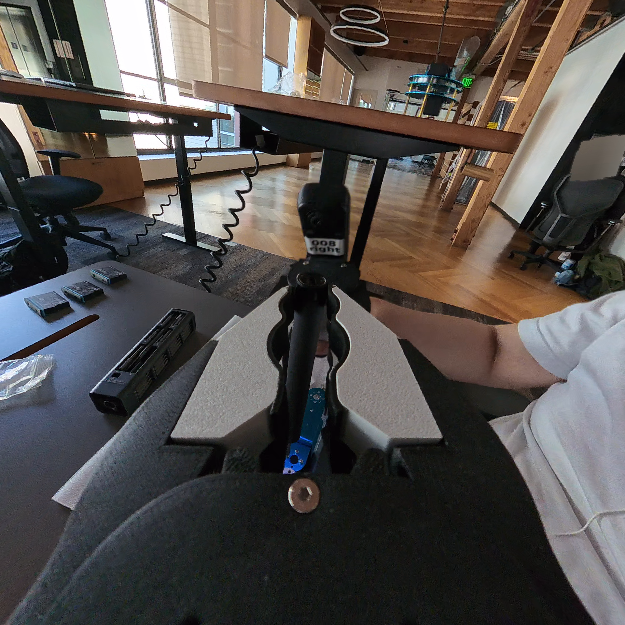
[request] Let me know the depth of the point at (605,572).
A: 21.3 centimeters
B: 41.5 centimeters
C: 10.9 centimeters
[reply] A
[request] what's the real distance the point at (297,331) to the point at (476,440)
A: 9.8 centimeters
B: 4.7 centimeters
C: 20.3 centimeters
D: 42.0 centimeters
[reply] A
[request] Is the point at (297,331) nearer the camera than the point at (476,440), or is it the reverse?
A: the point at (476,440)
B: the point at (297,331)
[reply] A
